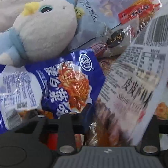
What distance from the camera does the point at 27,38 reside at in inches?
7.84

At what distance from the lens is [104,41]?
244mm

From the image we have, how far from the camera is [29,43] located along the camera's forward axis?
0.660ft

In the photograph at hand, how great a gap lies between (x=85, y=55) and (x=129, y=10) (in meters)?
0.146

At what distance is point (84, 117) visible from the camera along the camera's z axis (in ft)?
0.341

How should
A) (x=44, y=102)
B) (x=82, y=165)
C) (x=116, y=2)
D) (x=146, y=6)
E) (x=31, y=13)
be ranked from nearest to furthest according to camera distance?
(x=82, y=165)
(x=44, y=102)
(x=31, y=13)
(x=146, y=6)
(x=116, y=2)

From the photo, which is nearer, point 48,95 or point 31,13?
point 48,95

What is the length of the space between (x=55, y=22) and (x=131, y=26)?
12.6 centimetres

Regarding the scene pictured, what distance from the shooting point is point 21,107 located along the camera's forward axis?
0.148 meters

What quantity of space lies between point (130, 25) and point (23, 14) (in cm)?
18.6

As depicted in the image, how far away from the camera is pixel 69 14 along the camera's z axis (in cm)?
22.2

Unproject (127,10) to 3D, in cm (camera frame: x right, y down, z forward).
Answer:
(8.8, -15.6, 26.4)

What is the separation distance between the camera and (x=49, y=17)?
0.201 metres

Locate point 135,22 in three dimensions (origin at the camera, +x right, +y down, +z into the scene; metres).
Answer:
(0.089, -0.109, 0.223)

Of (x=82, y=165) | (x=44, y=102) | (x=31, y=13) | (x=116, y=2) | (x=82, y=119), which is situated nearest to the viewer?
(x=82, y=165)

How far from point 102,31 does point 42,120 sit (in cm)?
21.5

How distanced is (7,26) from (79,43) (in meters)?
0.286

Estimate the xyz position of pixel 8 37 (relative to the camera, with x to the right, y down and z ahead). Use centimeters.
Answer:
(-13.0, -7.3, 20.5)

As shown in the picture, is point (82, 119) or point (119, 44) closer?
point (82, 119)

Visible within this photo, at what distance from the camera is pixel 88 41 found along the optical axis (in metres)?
0.250

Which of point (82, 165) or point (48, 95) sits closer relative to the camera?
point (82, 165)

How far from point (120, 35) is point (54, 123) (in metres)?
0.190

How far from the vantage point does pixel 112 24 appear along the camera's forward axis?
0.888 ft
